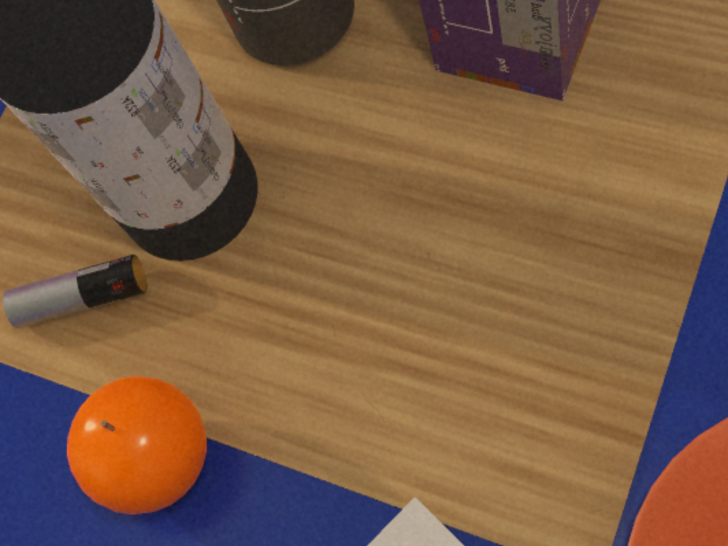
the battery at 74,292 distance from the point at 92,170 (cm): 9.5
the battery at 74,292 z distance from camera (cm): 55.8
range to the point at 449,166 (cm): 56.6
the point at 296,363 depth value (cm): 54.1
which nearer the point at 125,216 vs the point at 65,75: point at 65,75
